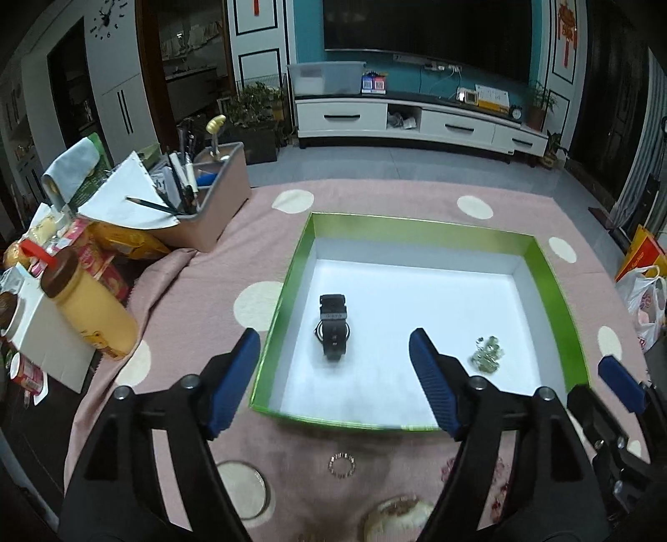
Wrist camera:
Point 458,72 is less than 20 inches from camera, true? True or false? false
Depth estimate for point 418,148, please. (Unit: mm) Roughly 1685 millimetres from the viewpoint.
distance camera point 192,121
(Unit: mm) About 326 millimetres from the camera.
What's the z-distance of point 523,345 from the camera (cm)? Its depth is about 22.2 centimetres.
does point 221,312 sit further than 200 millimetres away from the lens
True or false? true
